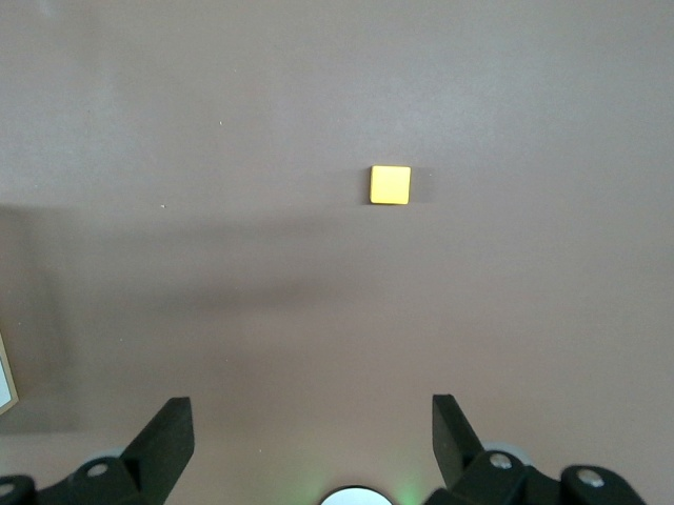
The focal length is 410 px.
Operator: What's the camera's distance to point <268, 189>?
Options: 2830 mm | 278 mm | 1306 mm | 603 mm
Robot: 603 mm
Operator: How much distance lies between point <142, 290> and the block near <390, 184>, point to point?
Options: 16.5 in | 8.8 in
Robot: 16.5 in
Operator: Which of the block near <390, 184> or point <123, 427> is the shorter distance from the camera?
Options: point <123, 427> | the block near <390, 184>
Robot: the block near <390, 184>
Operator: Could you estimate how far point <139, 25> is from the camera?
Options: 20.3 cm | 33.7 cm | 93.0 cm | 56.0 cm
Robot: 56.0 cm
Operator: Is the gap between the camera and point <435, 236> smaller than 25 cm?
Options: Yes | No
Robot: No
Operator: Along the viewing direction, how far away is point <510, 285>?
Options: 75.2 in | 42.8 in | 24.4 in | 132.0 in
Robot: 24.4 in
